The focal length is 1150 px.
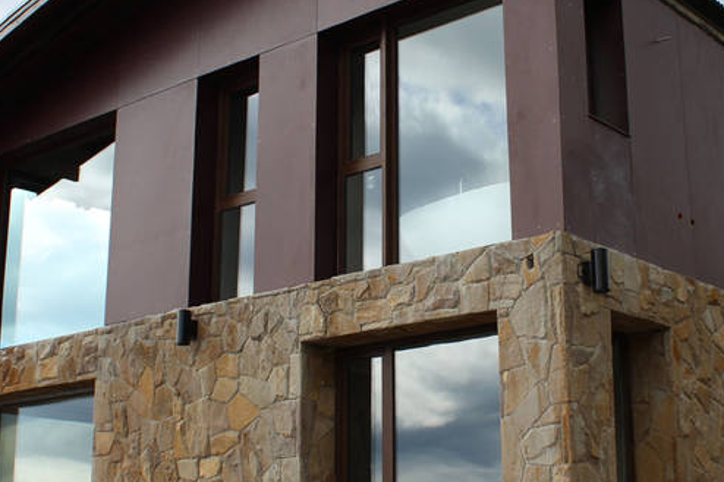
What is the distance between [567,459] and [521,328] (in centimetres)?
95

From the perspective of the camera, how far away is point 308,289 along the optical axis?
930 centimetres

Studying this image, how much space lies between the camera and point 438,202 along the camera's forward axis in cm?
907

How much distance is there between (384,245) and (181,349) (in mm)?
2220

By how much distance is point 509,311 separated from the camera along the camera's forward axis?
7853 mm

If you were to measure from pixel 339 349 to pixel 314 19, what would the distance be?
2.95m

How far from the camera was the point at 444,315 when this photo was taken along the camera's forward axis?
8.24m

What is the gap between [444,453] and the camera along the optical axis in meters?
8.39

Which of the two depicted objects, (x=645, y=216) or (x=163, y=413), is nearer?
(x=645, y=216)

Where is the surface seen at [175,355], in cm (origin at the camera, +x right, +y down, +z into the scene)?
(-165, 101, 1036)

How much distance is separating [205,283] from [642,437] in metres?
4.41

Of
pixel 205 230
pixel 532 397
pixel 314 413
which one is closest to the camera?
pixel 532 397

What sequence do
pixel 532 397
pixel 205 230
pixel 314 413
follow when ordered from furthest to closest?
1. pixel 205 230
2. pixel 314 413
3. pixel 532 397

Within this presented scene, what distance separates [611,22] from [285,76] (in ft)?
9.64

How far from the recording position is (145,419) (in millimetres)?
10455

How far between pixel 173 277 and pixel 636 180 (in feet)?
14.7

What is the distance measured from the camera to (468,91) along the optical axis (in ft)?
29.9

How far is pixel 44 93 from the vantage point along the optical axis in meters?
13.1

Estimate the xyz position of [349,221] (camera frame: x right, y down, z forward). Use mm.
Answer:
(-101, -163, 9782)

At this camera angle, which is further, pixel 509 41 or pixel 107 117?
pixel 107 117

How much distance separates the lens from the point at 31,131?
13.1 m

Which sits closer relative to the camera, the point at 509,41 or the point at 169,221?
the point at 509,41

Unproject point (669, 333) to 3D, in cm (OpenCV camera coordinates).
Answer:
(229, 69, 844)
